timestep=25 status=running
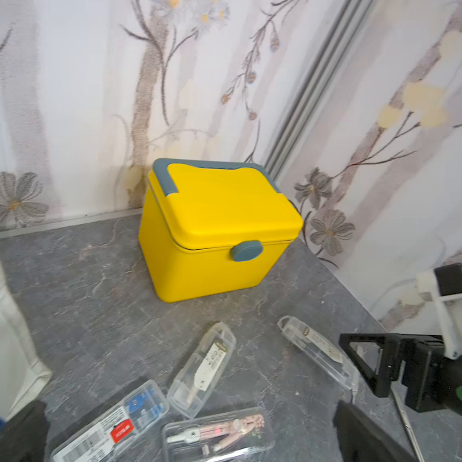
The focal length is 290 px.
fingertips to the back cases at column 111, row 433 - 3 inches to the left, 8 inches down, 5 inches forward.
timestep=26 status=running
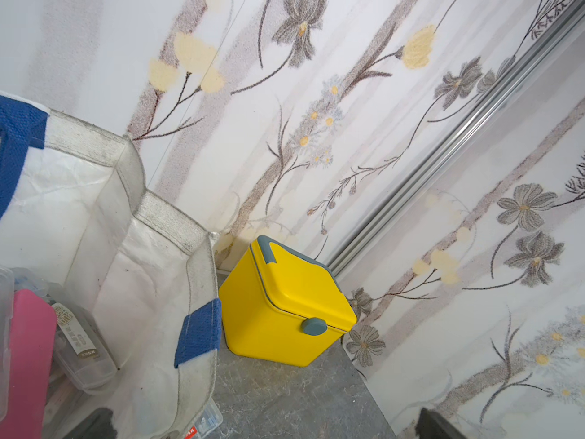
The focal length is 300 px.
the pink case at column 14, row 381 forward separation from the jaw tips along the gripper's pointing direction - 4 inches.
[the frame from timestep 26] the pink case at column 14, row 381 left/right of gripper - Left.
